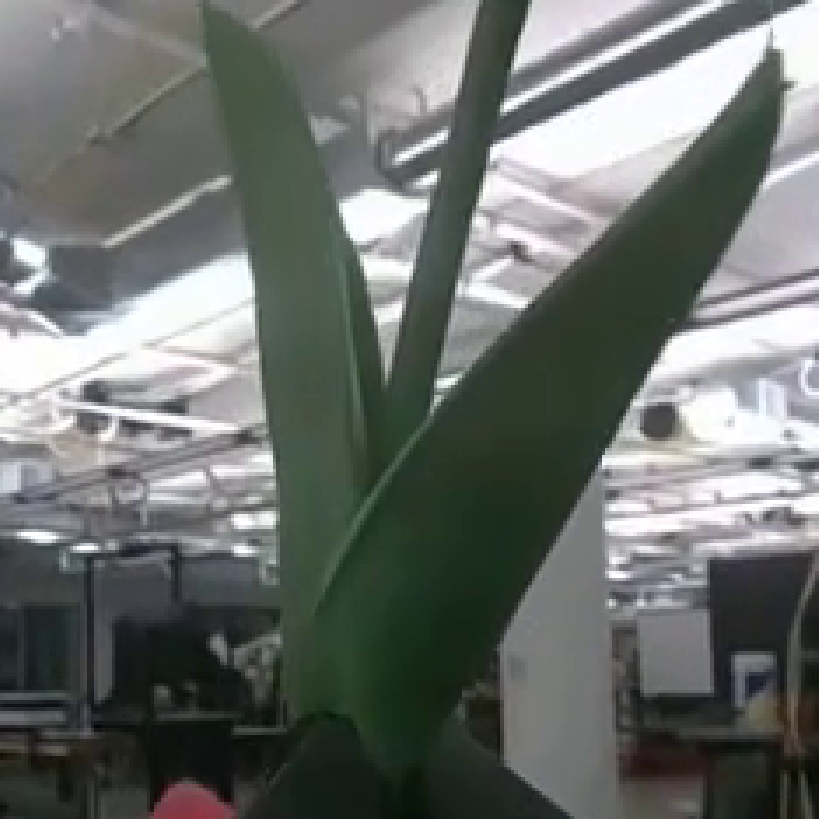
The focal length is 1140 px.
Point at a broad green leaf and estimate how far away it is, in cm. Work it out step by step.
Position in the image: (316, 365)
Opposite edges: (262, 359), (373, 345)
Size in the image = sqrt((373 - 262)^2 + (359 - 345)^2) = 112 px
True size ≈ 1.1 cm
Distance from the camera = focal length * true size / size in the image = 1140 * 1.1 / 112 = 11.2 cm
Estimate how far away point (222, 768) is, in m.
4.995
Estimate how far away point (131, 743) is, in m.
4.955
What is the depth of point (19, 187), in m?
4.293
